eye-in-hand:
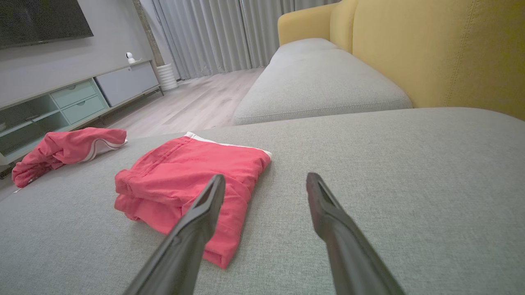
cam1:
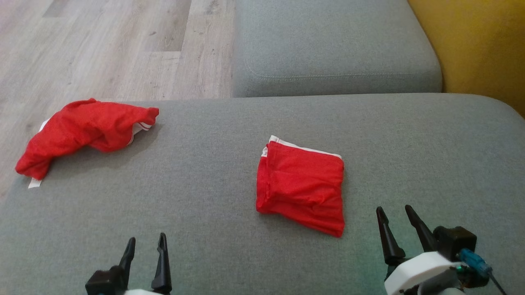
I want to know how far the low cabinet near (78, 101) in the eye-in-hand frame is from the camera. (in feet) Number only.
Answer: 5.9
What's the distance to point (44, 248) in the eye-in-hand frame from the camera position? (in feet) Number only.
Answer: 0.8
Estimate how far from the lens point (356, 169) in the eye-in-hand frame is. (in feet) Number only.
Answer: 0.9
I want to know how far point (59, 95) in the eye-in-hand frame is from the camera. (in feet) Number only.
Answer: 5.4
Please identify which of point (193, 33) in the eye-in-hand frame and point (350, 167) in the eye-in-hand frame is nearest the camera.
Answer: point (350, 167) in the eye-in-hand frame
